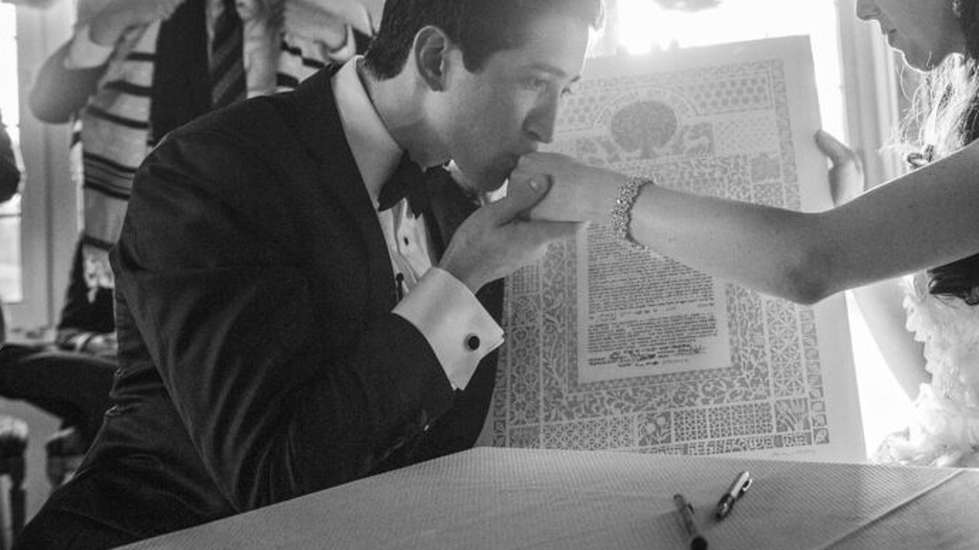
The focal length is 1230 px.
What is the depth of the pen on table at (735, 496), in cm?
89.8
